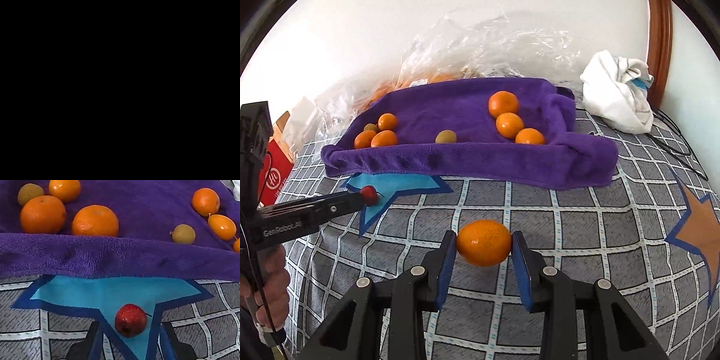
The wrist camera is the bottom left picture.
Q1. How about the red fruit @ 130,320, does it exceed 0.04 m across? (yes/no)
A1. No.

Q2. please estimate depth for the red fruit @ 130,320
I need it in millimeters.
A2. 127 mm.

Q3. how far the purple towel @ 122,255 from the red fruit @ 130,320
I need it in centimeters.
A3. 4.8 cm.

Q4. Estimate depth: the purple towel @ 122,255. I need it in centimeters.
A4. 14.1 cm.

